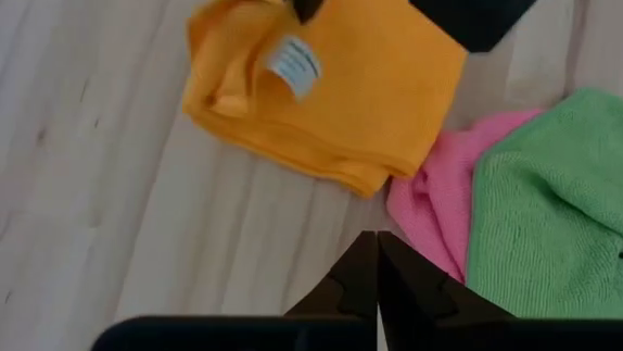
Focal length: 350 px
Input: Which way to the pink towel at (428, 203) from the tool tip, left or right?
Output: right
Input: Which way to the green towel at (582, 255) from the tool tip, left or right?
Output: right
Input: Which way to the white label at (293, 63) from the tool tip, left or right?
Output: left
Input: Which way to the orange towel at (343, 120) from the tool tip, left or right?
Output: left
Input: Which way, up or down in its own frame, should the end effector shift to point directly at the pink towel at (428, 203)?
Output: down
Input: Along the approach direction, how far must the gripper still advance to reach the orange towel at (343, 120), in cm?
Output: ~10.9 centimetres
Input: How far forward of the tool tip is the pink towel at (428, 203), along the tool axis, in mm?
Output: ~100 millimetres
